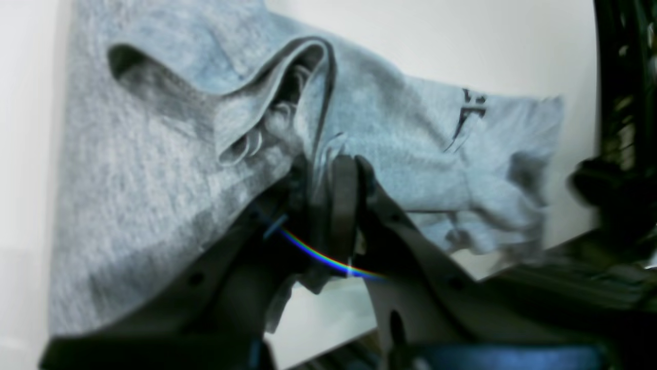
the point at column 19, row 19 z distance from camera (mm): 126
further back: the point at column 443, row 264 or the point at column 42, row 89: point at column 42, row 89
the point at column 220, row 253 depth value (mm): 71
